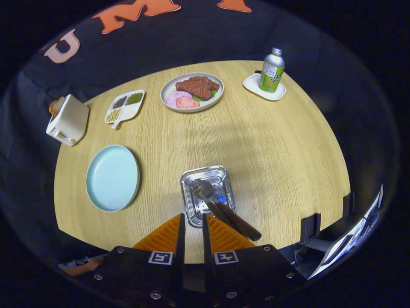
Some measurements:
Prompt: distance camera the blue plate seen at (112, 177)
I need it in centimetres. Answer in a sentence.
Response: Seen from the camera, the blue plate seen at (112, 177) lies at a depth of 33.3 centimeters.

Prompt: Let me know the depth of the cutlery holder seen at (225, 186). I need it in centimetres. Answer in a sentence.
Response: Measured from the camera, the cutlery holder seen at (225, 186) is 29.2 centimeters away.

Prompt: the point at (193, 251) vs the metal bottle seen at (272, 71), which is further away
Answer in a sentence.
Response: Of the pair the point at (193, 251) and the metal bottle seen at (272, 71), the one farther out is the metal bottle seen at (272, 71).

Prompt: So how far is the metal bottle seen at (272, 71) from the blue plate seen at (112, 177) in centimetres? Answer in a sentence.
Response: The estimated distance from the blue plate seen at (112, 177) to the metal bottle seen at (272, 71) is 58.5 centimeters.

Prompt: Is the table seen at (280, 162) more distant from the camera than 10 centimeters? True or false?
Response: true

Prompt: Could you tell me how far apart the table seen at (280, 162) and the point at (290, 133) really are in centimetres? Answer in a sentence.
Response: The distance of the table seen at (280, 162) from the point at (290, 133) is about 10.8 centimeters.

